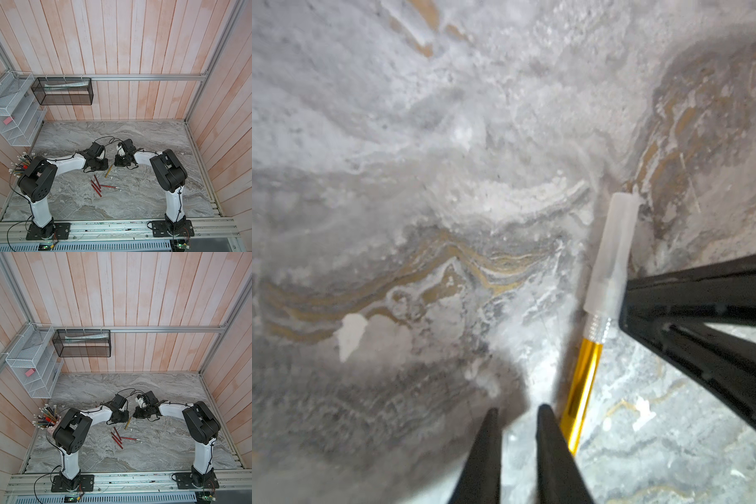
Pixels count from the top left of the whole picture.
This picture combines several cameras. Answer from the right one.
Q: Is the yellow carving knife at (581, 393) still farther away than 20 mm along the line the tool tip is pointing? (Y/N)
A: N
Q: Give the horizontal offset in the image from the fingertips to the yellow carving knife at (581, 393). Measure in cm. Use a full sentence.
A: The lateral offset of the yellow carving knife at (581, 393) from the gripper fingertips is 2.3 cm right.
